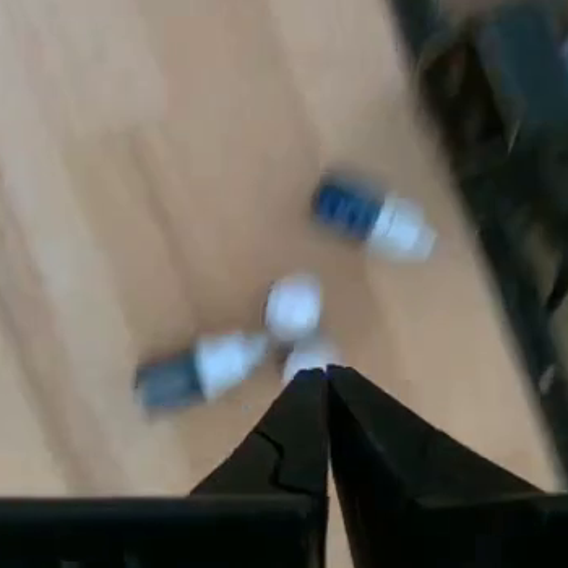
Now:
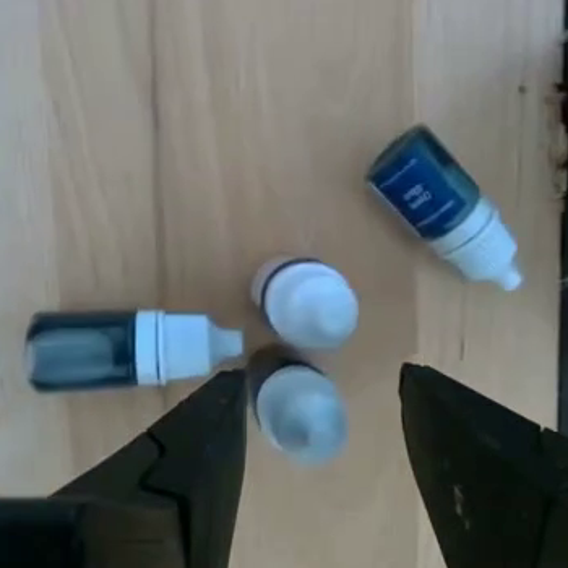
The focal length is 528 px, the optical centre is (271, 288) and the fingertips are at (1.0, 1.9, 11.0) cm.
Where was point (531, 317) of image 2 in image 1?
[453, 271]
